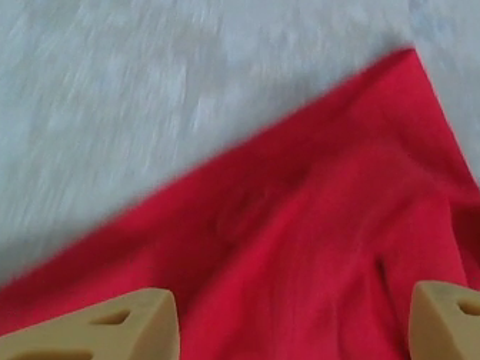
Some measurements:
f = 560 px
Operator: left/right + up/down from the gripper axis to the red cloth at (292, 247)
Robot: Right: 1 mm and down: 64 mm.
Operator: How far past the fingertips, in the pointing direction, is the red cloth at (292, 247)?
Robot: Approx. 90 mm.
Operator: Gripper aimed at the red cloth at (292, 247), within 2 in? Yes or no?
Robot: No.
